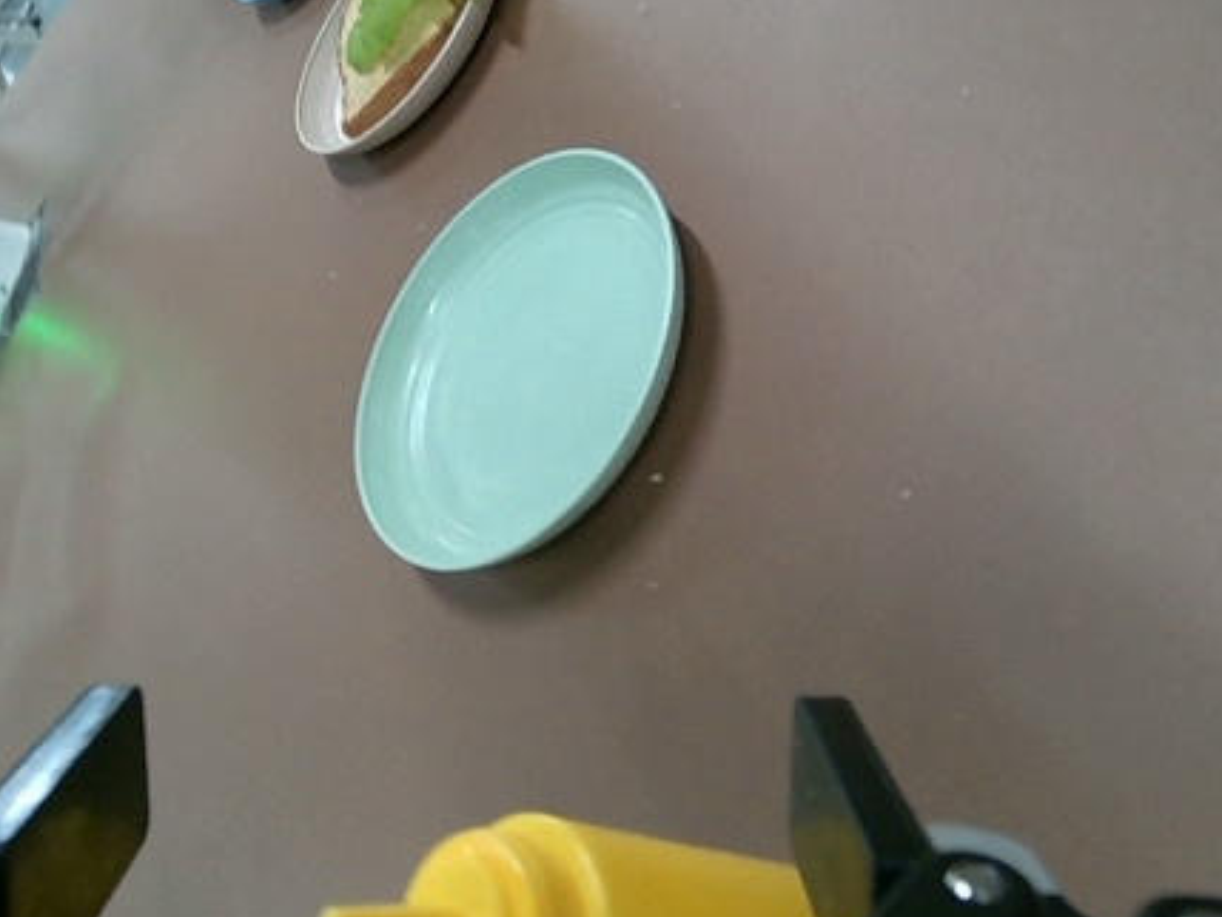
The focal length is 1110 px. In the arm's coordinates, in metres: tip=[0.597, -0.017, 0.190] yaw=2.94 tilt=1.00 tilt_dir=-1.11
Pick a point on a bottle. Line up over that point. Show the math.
Bottle: at (528, 904)
Spot straight below the gripper: (1027, 854)
Offset right in the picture ≈ -0.033 m
Offset up in the picture ≈ -0.018 m
Picture right, in the arm's axes = (cos(yaw), sin(yaw)) = (cos(2.94), sin(2.94)) = (-0.980, 0.200)
Picture up, in the arm's axes = (-sin(yaw), cos(yaw)) = (-0.200, -0.980)
Move = offset right × picture right + offset up × picture up = -0.033 × (-0.980, 0.200) + (-0.018) × (-0.200, -0.980) = (0.036, 0.011) m
Goal = tip + move = (0.597, -0.017) + (0.036, 0.011) = (0.633, -0.006) m
Distance to move = √(0.036² + 0.011²) = 0.038 m
Lined up already (within 0.02 m)? 0.038 ≥ 0.02, so no
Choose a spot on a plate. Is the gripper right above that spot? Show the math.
Plate: at (522, 363)
Spot straight below the gripper: (1027, 854)
Offset right in the picture ≈ -0.178 m
Offset up in the picture ≈ 0.227 m
Picture right, in the arm's axes = (cos(yaw), sin(yaw)) = (cos(2.94), sin(2.94)) = (-0.980, 0.200)
Picture up, in the arm's axes = (-sin(yaw), cos(yaw)) = (-0.200, -0.980)
Move = offset right × picture right + offset up × picture up = -0.178 × (-0.980, 0.200) + 0.227 × (-0.200, -0.980) = (0.129, -0.258) m
Goal = tip + move = (0.597, -0.017) + (0.129, -0.258) = (0.726, -0.275) m
Distance to move = √(0.129² + (-0.258)²) = 0.288 m
Lined up (within 0.02 m)? 0.288 ≥ 0.02, so no
